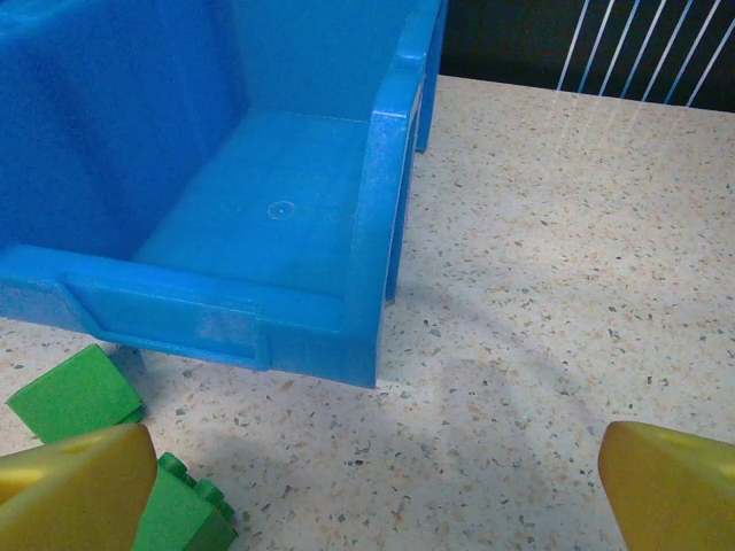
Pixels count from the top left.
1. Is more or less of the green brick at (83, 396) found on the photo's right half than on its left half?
less
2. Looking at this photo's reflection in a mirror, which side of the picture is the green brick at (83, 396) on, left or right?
right
